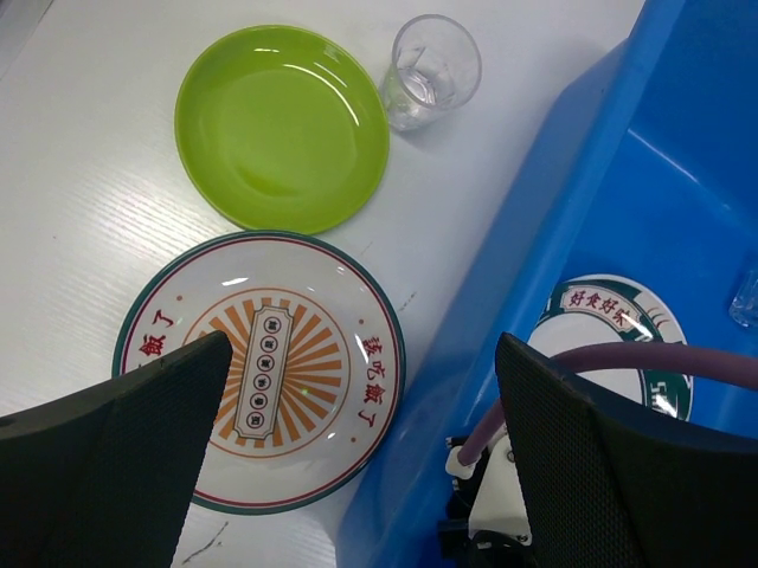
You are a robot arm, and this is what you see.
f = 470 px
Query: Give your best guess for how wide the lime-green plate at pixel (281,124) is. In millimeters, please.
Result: Around 152 millimeters
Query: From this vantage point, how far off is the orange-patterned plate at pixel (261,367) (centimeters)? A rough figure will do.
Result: Around 34 centimeters
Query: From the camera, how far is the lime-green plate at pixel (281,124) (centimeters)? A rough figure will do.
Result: Around 35 centimeters
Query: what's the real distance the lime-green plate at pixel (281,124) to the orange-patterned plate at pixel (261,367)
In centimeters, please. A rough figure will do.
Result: Around 18 centimeters
